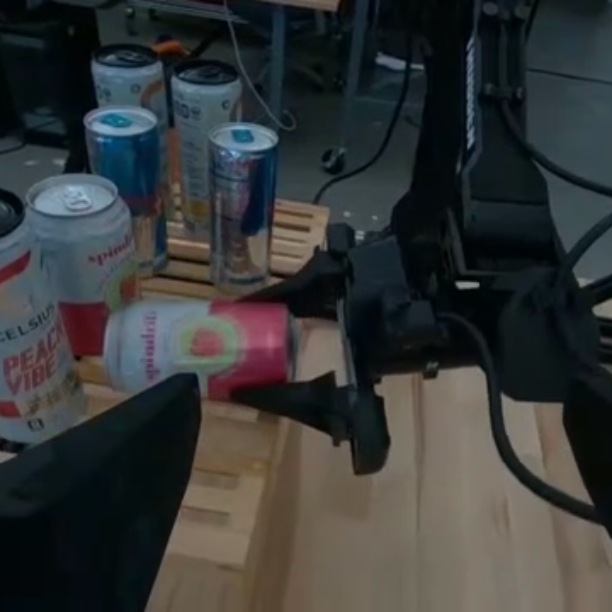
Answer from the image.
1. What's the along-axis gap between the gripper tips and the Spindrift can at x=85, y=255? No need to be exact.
About 25 cm.
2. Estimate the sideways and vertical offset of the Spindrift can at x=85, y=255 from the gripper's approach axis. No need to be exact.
Left by 18 cm, down by 3 cm.
